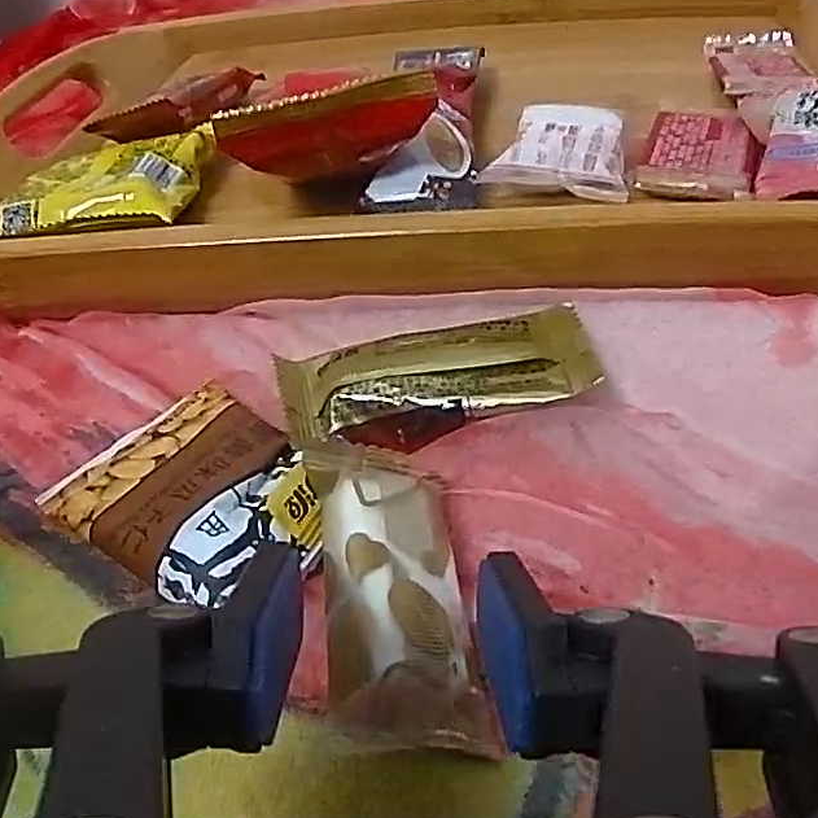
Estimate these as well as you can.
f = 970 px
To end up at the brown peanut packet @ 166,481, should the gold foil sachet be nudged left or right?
left
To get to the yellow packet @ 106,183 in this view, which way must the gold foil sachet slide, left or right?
left
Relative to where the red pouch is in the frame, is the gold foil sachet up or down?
down
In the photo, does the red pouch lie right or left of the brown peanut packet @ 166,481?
right
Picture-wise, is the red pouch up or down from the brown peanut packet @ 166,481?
up
